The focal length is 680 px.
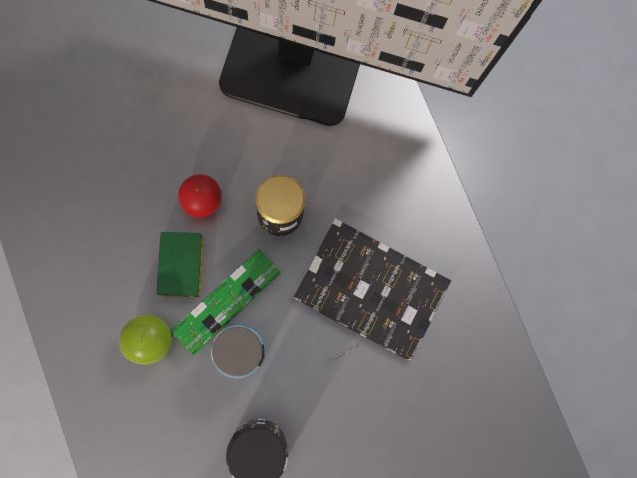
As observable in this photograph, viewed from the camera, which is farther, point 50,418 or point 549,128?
point 549,128

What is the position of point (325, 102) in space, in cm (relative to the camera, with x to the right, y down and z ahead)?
(1.3, -23.0, 114.4)

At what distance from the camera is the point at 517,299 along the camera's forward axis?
177.2cm

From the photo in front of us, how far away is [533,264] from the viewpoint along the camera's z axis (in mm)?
1791

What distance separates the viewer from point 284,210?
100.5 centimetres

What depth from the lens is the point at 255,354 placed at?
97.8 cm

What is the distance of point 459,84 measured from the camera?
104.1cm

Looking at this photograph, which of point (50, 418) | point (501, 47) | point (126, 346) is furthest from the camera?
point (50, 418)

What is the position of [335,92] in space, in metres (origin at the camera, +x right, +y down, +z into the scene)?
(0.029, -0.247, 1.148)

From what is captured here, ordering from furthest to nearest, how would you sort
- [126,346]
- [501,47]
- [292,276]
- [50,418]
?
1. [50,418]
2. [292,276]
3. [126,346]
4. [501,47]

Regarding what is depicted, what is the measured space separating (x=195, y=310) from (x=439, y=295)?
0.387m

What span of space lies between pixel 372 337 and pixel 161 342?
325mm

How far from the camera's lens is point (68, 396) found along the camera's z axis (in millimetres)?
1046

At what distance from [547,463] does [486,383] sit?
0.154m

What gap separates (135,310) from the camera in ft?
3.526

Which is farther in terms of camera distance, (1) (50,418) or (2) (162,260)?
(1) (50,418)

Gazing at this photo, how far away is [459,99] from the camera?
1.860m

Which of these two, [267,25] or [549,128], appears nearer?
[267,25]

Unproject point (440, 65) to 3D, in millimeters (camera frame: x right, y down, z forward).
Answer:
(179, -255, 1001)

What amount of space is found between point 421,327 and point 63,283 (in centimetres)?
57.1

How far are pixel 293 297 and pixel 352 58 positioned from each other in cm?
38.6

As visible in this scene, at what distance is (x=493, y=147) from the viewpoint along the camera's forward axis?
6.040ft

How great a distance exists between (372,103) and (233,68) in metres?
0.242
